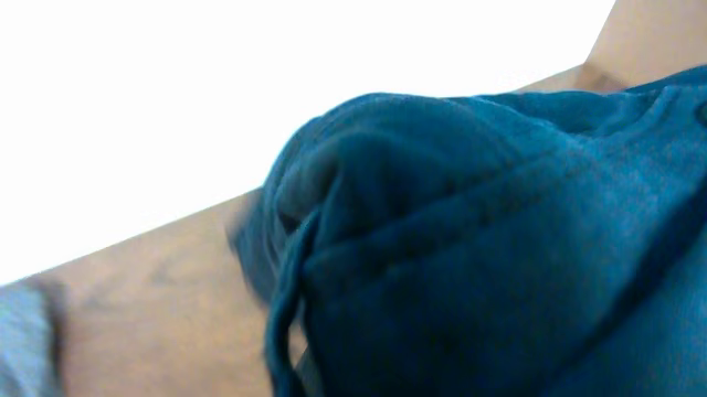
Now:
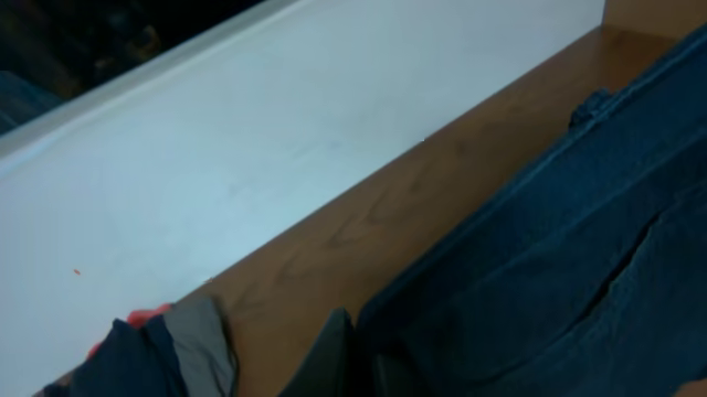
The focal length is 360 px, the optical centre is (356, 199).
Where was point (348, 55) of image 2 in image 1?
out of view
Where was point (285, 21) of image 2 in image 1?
out of view
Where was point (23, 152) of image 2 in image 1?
out of view
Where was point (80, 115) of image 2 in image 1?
out of view
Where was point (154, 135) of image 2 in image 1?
out of view
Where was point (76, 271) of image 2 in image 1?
out of view
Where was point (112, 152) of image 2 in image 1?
out of view
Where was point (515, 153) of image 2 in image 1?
hidden
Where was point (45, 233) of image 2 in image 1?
out of view
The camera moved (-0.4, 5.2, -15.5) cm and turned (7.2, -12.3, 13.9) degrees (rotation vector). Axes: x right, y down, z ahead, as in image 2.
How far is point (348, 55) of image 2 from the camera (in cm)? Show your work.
Match in image 1: out of view, so can't triangulate
Depth by eye ≈ 62.3 cm
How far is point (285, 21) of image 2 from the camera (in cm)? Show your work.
Match in image 1: out of view, so can't triangulate
Depth by eye ≈ 54.7 cm
